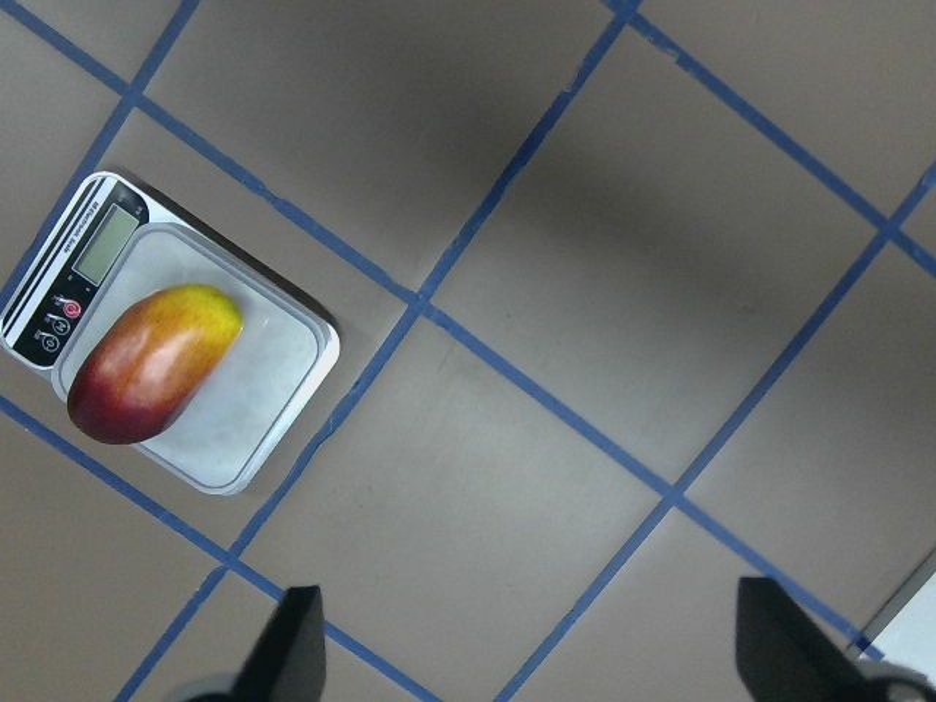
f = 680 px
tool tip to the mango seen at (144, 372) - 322 millimeters
